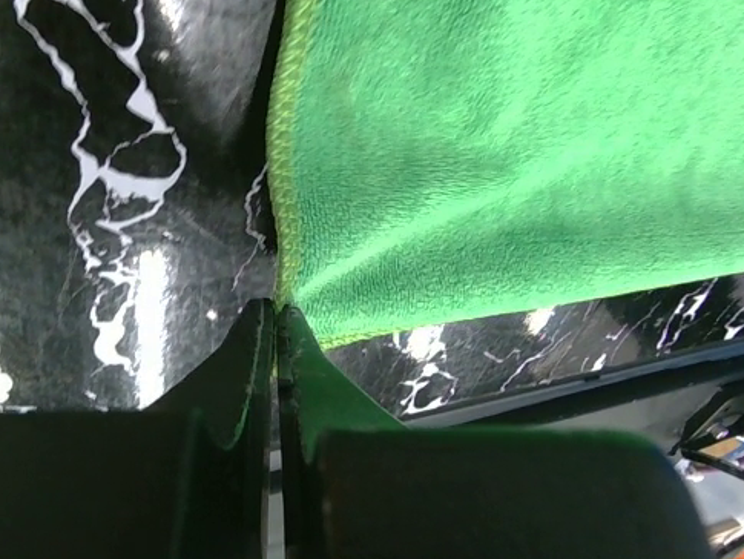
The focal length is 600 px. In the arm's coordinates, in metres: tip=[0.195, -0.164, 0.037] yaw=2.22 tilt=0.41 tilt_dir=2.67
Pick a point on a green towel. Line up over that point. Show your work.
Green towel: at (530, 80)
Going straight down, the gripper lands at: (240, 247)
Offset right in the image ≈ 0.080 m
Offset up in the image ≈ 0.042 m
Image right, in the arm's axes = (cos(yaw), sin(yaw)) = (cos(2.22), sin(2.22)) = (-0.605, 0.797)
Image up, in the arm's axes = (-sin(yaw), cos(yaw)) = (-0.797, -0.605)
Move = offset right · image right + offset up · image up = 0.080 · (-0.605, 0.797) + 0.042 · (-0.797, -0.605) = (-0.082, 0.038) m
New position = tip + move = (0.195, -0.164) + (-0.082, 0.038) = (0.113, -0.126) m
Length of the move = √((-0.082)² + 0.038²) = 0.090 m
Lined up already (within 0.02 m)? 0.090 ≥ 0.02, so no
